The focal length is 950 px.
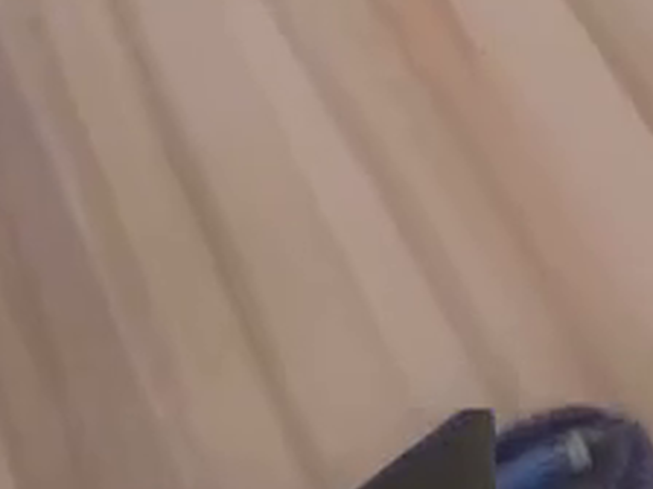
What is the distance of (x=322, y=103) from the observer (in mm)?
209

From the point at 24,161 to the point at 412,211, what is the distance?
0.267 feet

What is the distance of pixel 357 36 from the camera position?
21.3cm

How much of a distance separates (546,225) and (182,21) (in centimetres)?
9.3

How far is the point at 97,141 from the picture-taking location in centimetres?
21.6

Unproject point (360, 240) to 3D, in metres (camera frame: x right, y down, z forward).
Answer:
(0.008, -0.001, 0.197)

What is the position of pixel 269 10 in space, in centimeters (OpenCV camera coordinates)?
(-1.1, -5.1, 21.9)

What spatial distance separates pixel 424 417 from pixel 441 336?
0.054 ft

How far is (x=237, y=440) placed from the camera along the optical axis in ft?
0.62

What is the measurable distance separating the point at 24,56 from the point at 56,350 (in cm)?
6.7

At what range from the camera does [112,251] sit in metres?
0.21

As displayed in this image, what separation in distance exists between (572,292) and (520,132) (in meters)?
0.04

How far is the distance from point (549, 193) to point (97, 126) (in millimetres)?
96

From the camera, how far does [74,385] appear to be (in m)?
0.20

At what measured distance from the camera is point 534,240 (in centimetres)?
18.9

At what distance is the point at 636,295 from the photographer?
0.594ft

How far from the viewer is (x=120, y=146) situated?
21.5cm

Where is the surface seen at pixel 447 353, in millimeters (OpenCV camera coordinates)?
(24, 21, 185)
